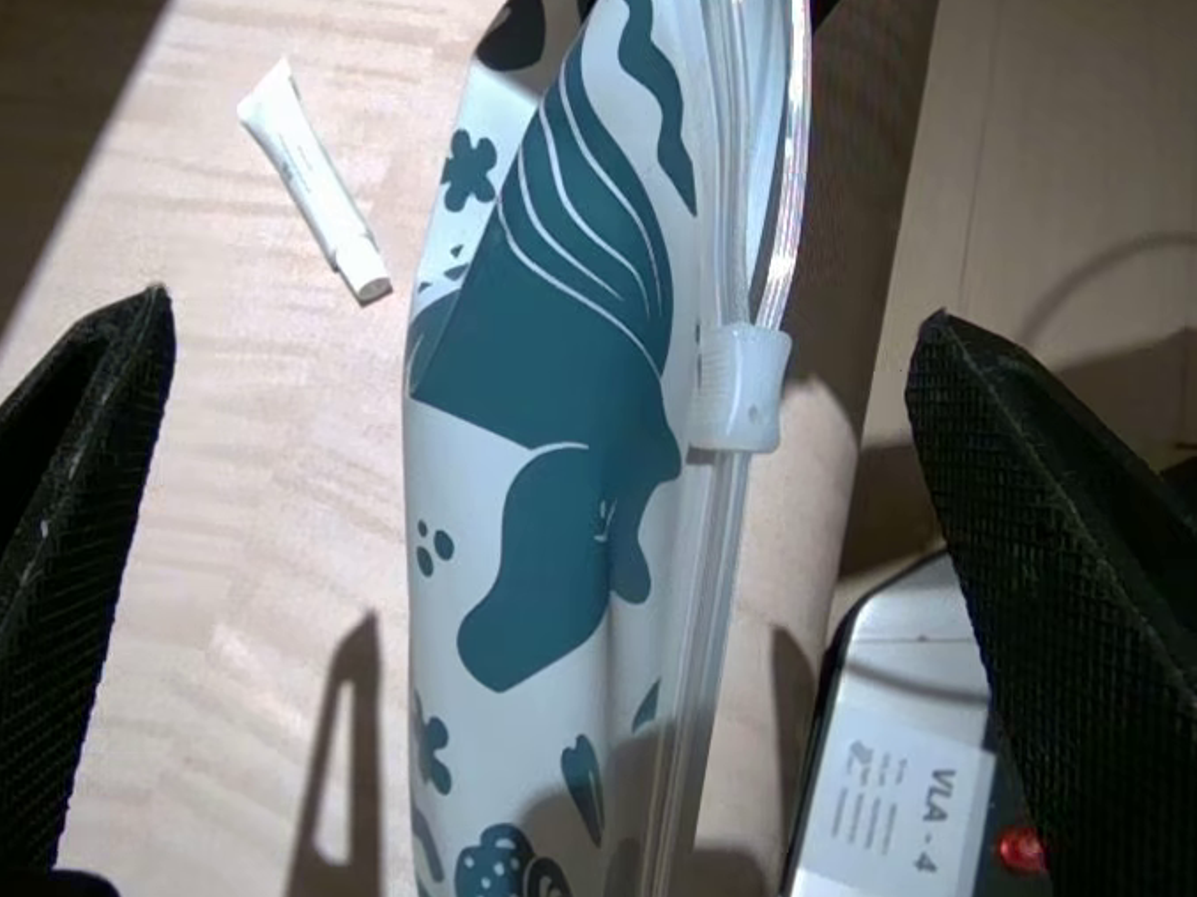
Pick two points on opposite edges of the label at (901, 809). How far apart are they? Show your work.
Real size ~ 10.1 cm
Opposite edges: (879, 895), (922, 731)
Apparent size = sqrt((922 - 879)**2 + (895 - 731)**2) = 170 px
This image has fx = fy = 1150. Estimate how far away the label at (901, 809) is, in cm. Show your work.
Depth = focal length * real size / apparent size = 1150 * 10.1 / 170 = 68.3 cm
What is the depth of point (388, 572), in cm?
26.5
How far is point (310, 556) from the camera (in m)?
0.268
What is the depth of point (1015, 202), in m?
1.118
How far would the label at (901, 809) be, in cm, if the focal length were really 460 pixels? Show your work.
Depth = focal length * real size / apparent size = 460 * 10.1 / 170 = 27.3 cm
